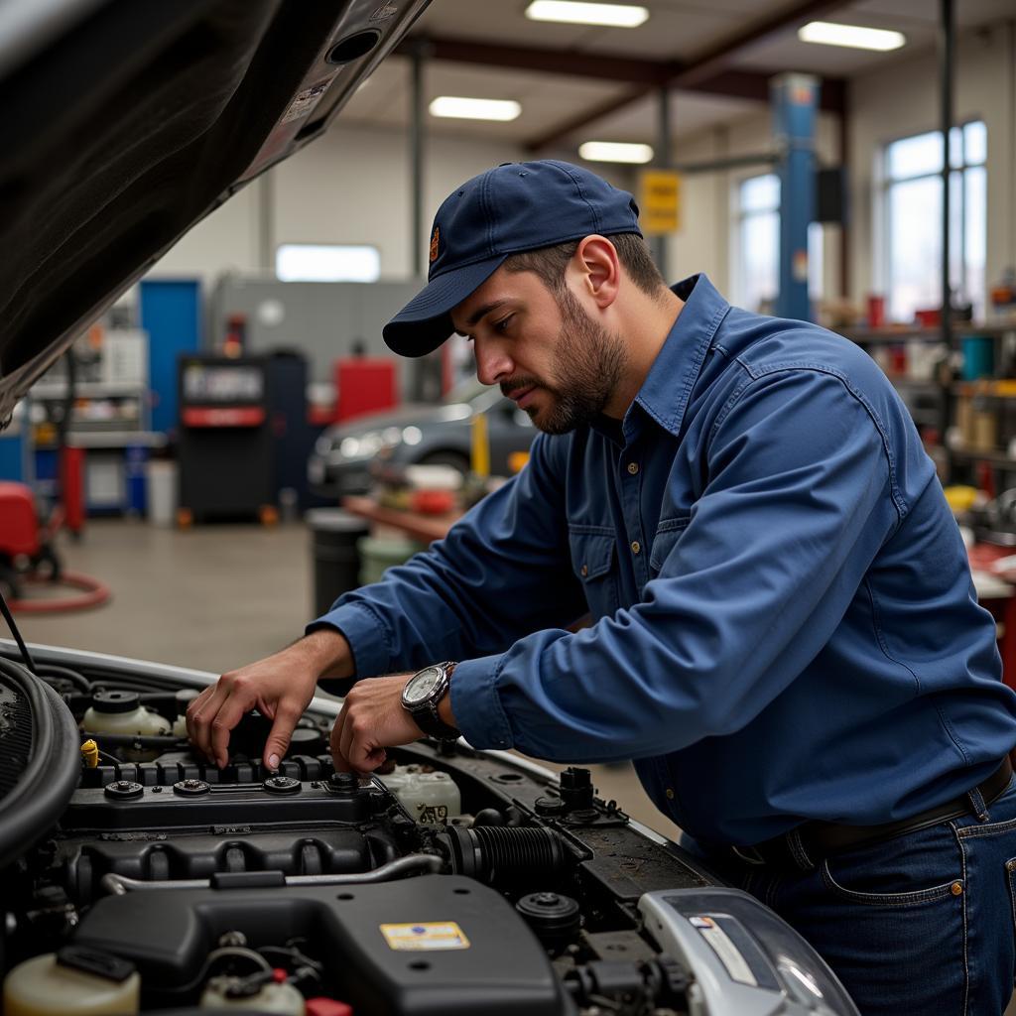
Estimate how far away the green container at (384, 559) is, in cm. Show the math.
Opposite edges: (360, 584), (418, 545)
Real span ≈ 27.5 cm
Apparent span = sqrt((418 - 360)^2 + (584 - 545)^2) = 70 px
Focal length ≈ 1190 px
Distance = focal length * real span / apparent span = 1190 * 27.5 / 70 = 467.5 cm
